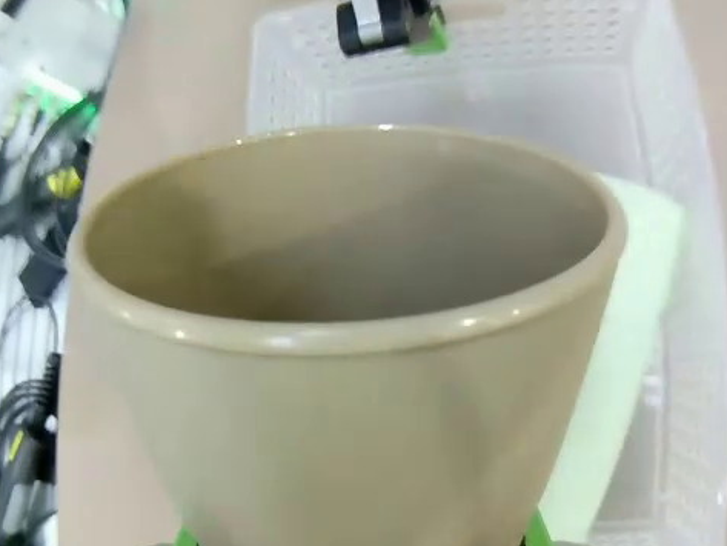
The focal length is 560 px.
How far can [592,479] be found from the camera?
19.3cm

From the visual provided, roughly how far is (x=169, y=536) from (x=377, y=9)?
0.326 metres

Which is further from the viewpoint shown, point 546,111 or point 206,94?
point 206,94

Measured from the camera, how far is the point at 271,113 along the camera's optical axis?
10.89 inches

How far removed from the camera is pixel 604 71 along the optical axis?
30.0cm

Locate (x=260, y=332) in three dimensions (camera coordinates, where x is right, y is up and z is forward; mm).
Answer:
(-11, -6, 60)

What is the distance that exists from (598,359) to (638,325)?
0.067 ft

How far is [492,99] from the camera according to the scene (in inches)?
12.51

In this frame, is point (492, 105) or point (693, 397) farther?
point (492, 105)

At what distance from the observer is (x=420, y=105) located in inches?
12.97

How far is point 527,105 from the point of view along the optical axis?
0.310 m

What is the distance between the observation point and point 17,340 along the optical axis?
59.2 cm

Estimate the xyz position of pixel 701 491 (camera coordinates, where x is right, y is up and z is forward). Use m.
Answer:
(0.160, -0.098, 0.215)

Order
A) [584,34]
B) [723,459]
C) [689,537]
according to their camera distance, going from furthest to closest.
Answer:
[584,34], [689,537], [723,459]

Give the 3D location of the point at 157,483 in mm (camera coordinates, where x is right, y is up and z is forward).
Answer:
(-136, -136, 332)

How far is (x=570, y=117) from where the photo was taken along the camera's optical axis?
0.301 metres

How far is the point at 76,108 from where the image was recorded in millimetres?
597

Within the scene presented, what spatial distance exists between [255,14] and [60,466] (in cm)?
37.2

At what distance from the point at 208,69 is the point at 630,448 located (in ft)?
1.234

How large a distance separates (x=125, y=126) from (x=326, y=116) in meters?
0.177

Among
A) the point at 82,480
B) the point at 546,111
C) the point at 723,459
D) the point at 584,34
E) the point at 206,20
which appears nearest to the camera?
the point at 723,459

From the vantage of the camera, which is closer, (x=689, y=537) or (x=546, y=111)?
(x=689, y=537)

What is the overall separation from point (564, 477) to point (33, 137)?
0.677m
